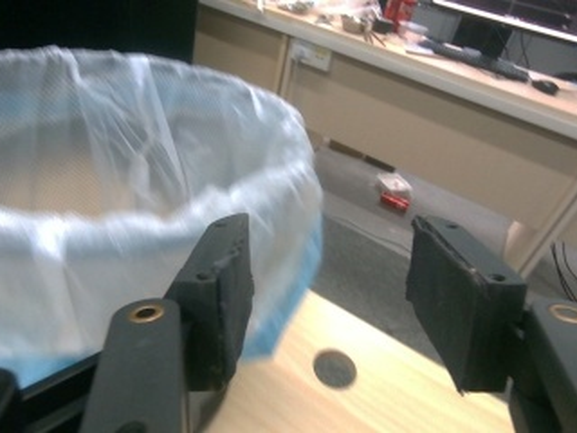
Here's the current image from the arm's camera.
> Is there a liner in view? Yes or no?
yes
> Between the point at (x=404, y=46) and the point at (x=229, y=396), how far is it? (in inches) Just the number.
57.7
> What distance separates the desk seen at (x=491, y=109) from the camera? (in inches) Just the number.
52.0
